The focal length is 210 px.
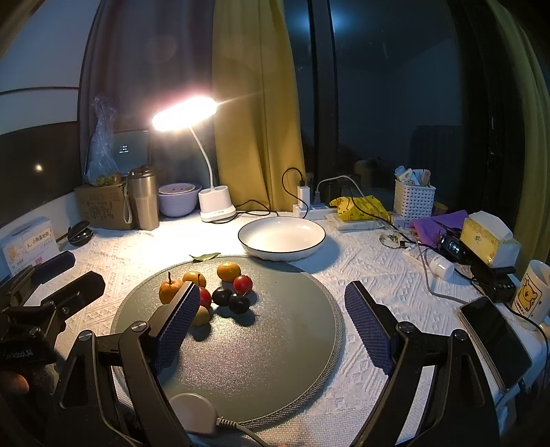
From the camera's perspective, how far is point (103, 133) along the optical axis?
46.6cm

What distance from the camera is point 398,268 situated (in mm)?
326

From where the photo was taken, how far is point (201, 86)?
511 millimetres

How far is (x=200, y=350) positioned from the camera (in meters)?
0.20

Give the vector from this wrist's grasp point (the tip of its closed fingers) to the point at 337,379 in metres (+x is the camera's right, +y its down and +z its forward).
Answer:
(0.065, 0.119, 0.034)

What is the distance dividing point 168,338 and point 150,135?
73.0 centimetres

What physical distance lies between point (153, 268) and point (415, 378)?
1.351 ft

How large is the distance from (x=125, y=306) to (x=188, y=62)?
1.988 feet

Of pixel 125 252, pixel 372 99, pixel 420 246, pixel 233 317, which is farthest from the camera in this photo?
pixel 372 99

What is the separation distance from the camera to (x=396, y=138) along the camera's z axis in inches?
23.13

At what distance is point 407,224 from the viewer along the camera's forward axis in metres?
0.47

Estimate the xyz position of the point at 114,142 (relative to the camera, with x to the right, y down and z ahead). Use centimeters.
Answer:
(-53.0, -27.8, 52.6)

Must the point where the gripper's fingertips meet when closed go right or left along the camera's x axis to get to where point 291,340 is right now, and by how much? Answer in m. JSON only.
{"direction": "right", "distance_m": 0.021}

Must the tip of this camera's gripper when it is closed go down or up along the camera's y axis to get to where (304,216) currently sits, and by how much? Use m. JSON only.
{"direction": "up", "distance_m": 0.059}

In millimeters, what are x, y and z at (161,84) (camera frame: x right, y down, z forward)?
(-361, -461, 511)

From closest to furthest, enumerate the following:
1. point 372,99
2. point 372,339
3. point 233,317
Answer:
point 372,339 → point 233,317 → point 372,99

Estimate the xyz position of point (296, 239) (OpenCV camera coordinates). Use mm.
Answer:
(53, 32, 449)

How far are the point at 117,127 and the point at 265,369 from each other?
807 millimetres

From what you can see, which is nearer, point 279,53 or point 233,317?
point 233,317

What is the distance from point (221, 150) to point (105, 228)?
0.43 metres

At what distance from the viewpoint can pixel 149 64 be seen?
469mm

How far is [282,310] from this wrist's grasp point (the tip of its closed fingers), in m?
0.15

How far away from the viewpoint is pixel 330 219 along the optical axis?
0.52 m

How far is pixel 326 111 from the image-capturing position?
1.846ft

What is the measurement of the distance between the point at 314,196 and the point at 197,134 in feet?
1.30

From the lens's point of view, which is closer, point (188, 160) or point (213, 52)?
point (213, 52)

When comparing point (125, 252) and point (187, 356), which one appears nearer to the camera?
point (187, 356)
